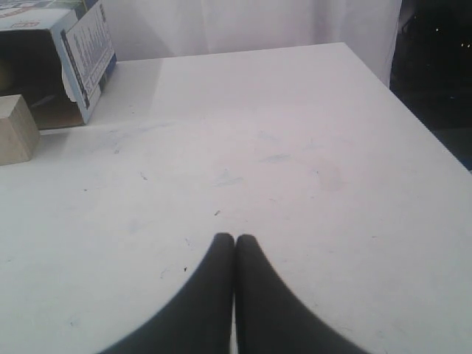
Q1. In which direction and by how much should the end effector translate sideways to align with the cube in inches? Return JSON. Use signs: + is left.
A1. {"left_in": 8.4}

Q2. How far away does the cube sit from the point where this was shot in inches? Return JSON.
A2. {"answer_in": 14.1}

